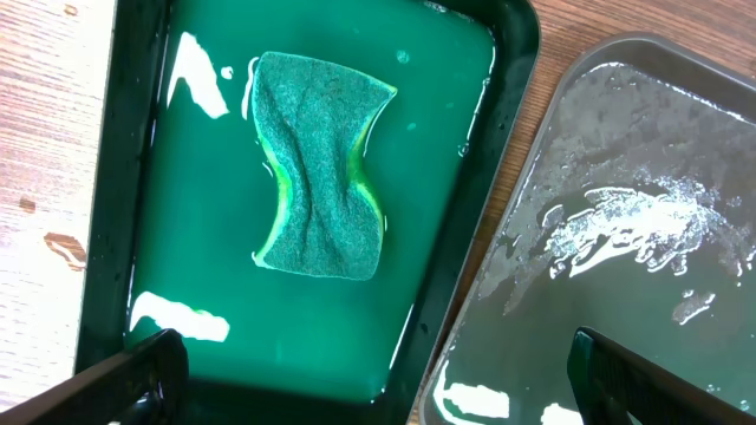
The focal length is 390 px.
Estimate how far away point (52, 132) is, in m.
0.204
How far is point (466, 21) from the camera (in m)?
0.208
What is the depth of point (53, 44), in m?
0.194
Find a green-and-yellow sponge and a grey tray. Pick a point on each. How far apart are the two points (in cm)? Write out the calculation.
Green-and-yellow sponge: pixel (319, 102), depth ≈ 18.4 cm
Grey tray: pixel (620, 253), depth ≈ 25.9 cm
Difference in the image plane ≈ 20.9 cm
Depth difference = 25.9 − 18.4 = 7.5 cm
Total distance = √(difference in the image plane² + depth difference²) = √(20.9² + 7.5²) = 22.2 cm
